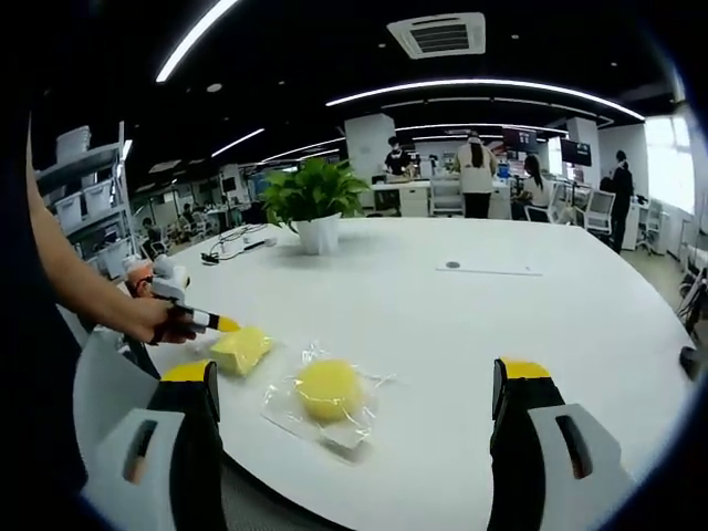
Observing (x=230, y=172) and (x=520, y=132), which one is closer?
(x=520, y=132)

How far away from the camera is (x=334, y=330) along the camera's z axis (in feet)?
1.340

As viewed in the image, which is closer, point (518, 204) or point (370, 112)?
point (518, 204)

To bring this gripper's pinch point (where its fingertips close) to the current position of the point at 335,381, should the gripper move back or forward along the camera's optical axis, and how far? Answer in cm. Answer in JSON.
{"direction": "forward", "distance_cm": 12.2}

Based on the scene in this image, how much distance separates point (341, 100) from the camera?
3.592 metres

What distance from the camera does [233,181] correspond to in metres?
5.057

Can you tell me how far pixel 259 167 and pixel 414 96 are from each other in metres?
4.128

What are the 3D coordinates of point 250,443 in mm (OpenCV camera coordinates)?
(-128, 222, 197)

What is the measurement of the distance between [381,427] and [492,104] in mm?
6303

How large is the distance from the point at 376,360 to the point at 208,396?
0.288 m

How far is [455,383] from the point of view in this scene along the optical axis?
25.7cm

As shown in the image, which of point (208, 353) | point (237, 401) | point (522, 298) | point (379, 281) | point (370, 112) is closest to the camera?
point (237, 401)

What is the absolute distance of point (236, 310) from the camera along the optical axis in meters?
0.508

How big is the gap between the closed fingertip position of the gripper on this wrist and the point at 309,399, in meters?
0.162

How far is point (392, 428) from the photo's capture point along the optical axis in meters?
0.214

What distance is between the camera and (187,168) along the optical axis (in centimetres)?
474.1

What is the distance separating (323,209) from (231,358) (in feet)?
1.786

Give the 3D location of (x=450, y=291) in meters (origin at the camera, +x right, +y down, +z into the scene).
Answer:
(0.205, 0.065, 0.471)

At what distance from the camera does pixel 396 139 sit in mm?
4219

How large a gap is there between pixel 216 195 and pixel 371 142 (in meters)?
4.339

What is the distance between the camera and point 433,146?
19.086ft

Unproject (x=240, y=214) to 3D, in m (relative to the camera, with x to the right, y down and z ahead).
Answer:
(-2.714, -1.116, 4.957)

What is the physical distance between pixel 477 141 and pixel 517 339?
2708 mm

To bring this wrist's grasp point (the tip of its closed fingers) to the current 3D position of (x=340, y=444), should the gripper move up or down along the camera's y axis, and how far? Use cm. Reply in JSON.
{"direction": "down", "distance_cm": 14.4}

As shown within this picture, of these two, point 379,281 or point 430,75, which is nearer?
point 379,281

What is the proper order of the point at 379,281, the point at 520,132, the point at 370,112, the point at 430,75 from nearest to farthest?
the point at 379,281
the point at 520,132
the point at 430,75
the point at 370,112

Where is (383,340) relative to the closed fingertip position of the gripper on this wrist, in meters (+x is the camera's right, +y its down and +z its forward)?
(0.034, 0.074, 0.238)
